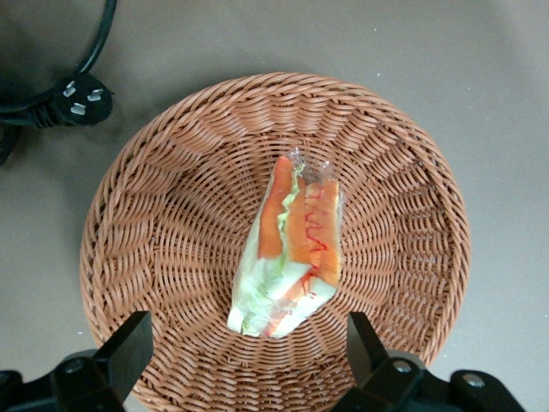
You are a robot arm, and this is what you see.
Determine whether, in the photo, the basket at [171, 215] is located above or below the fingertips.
In the photo, the basket at [171, 215] is above the fingertips.
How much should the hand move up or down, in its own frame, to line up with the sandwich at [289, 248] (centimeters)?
In the gripper's frame, the vertical correction needed to align with the sandwich at [289, 248] is 3.1 centimeters up.
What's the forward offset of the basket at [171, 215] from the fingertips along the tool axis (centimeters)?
The fingertips would draw even with the basket at [171, 215] after a forward move of 11.1 centimeters.
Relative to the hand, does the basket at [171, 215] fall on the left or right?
Measured against the claw, the basket at [171, 215] lies left.
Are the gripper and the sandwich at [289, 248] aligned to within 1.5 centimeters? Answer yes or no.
No.
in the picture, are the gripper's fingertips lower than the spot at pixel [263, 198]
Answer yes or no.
Yes.
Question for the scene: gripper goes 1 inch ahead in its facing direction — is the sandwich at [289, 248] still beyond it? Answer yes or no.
No.
